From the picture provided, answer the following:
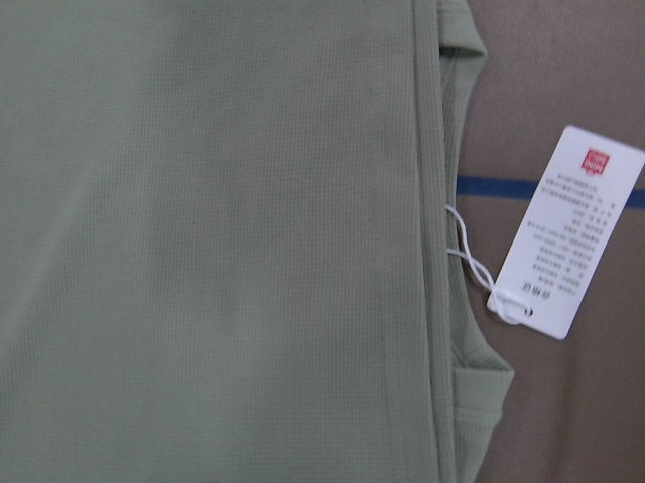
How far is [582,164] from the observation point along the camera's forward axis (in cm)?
22.8

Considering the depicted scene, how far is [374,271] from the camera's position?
236mm

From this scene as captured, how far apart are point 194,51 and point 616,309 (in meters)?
0.254

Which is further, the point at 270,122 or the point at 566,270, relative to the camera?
the point at 270,122

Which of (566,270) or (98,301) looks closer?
(566,270)

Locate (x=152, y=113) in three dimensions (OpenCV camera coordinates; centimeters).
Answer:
(-9.5, -7.0, 25.8)

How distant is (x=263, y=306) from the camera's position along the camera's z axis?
244 millimetres

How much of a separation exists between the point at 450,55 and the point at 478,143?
0.047 metres

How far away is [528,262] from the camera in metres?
0.229

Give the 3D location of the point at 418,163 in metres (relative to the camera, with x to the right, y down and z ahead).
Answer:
(0.048, -0.039, 0.236)

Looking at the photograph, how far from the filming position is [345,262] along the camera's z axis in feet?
0.780

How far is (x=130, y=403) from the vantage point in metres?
0.251

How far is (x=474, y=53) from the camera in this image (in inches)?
9.24

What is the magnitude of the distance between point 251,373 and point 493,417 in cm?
12.1

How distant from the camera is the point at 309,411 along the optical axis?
23.8cm

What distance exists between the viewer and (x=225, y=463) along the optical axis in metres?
0.242

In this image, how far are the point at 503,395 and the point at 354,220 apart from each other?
4.32 inches

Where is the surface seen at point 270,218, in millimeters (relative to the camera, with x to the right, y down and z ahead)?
(-28, -11, 245)

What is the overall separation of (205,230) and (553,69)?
0.646ft

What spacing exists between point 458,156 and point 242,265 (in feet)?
0.408

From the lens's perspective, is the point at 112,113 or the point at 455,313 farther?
the point at 112,113
